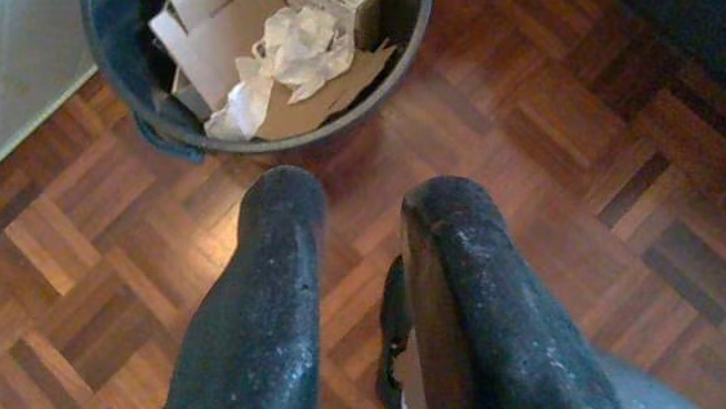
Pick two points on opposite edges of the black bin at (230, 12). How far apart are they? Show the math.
Real size ≈ 28.4 cm
Opposite edges: (83, 12), (431, 12)
Size in the image = 431 − 83 = 348 px
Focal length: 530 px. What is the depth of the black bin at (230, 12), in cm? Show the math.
Depth = focal length × real size / size in the image = 530 × 28.4 / 348 = 43.3 cm
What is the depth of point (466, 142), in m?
0.676
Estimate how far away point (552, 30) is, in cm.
69.1
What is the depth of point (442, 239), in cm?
7.7
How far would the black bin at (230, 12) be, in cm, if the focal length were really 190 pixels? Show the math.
Depth = focal length × real size / size in the image = 190 × 28.4 / 348 = 15.5 cm
